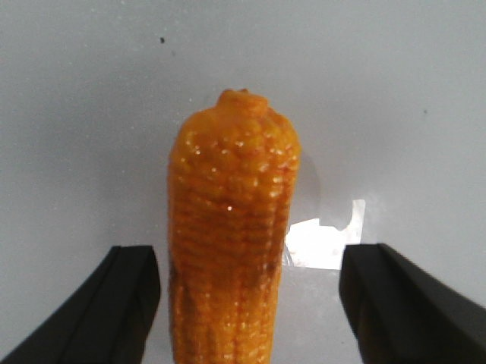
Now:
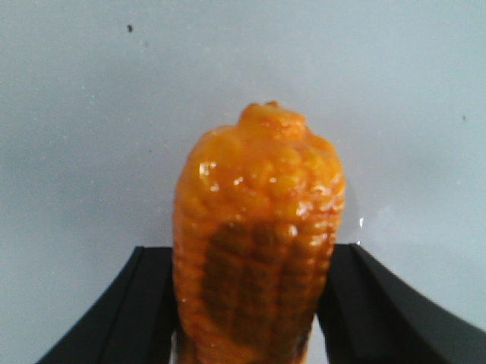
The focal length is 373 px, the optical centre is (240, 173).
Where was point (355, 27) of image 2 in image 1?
[322, 43]
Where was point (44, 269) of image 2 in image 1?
[63, 244]
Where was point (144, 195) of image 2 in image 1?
[150, 180]
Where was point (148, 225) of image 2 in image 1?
[153, 206]
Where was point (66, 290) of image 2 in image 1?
[81, 263]
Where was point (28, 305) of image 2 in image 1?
[48, 276]
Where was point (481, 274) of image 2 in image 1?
[432, 249]
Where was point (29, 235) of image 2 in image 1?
[52, 214]
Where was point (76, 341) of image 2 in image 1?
on the gripper
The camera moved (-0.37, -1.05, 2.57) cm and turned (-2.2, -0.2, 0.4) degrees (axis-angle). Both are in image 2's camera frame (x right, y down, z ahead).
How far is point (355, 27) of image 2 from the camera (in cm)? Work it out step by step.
Same point in image 1: (322, 43)
Lens distortion: small
Corrected for the turn = (322, 43) rotated by (2.2, 0.2, -0.4) degrees = (324, 26)
Parallax in x = 324 - 355 = -31 px
Pixels from centre = 324 - 240 = 84 px
Depth = (focal length * move right - pixels from centre * move ahead) / parallax = (373 * (-0.37) - 84 * 2.57) / (-31) = (-138.01 - 215.88) / (-31) = -353.89 / (-31) = 11.4 cm
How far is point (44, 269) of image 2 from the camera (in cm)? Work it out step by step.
Same point in image 1: (63, 244)
Lens distortion: small
Corrected for the turn = (63, 244) rotated by (2.2, 0.2, -0.4) degrees = (66, 230)
Parallax in y = 230 - 269 = -39 px
Pixels from centre = 230 - 173 = 57 px
Depth = (focal length * move down - pixels from centre * move ahead) / parallax = (373 * (-1.05) - 57 * 2.57) / (-39) = (-391.65 - 146.49) / (-39) = -538.14 / (-39) = 13.8 cm
